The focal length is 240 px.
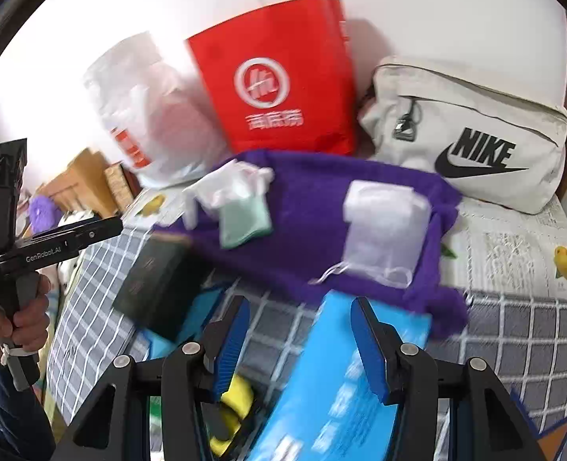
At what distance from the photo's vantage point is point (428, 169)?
0.278 metres

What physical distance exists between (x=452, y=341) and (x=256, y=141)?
0.412 meters

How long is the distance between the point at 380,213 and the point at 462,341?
16.3 cm

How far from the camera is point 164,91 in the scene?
13.71 inches

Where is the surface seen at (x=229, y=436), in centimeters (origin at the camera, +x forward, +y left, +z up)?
(14.6, 5.0, -17.1)

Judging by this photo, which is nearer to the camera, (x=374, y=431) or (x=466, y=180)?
(x=374, y=431)

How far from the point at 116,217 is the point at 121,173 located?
73.2cm

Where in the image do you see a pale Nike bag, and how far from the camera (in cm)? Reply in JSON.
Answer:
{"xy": [472, 137], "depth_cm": 22.2}

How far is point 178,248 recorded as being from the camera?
26.5cm

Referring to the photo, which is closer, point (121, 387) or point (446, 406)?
point (121, 387)

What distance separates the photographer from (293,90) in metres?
0.309

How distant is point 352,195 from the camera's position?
11.20 inches

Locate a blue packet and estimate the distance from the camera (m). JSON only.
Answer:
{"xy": [334, 389], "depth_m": 0.135}

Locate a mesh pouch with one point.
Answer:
(386, 227)

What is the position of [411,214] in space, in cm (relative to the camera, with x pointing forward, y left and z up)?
(24.3, -14.0, 1.9)

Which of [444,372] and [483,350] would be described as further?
[483,350]

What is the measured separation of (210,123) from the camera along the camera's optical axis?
437 mm

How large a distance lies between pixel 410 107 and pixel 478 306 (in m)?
0.259

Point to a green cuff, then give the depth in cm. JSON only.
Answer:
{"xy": [235, 203], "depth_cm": 31.3}

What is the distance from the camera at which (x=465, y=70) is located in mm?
207

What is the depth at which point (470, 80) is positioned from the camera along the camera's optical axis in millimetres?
200
